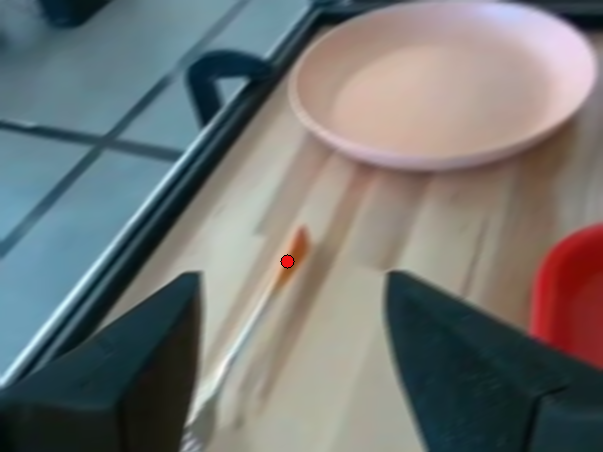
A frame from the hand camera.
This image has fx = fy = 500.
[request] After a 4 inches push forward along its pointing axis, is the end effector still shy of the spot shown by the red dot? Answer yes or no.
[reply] yes
